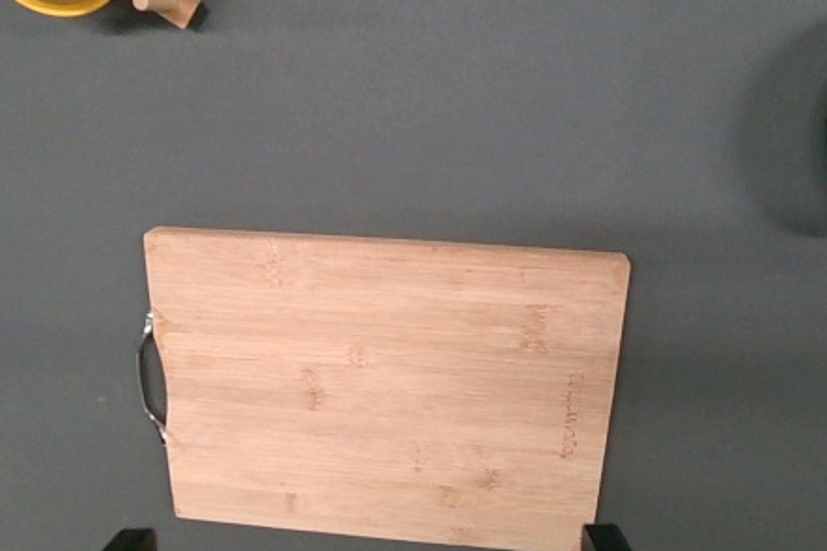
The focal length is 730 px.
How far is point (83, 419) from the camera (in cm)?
57.2
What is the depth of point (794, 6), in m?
0.422
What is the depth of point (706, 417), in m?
0.515
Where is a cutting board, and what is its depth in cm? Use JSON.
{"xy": [368, 385], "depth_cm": 52.2}
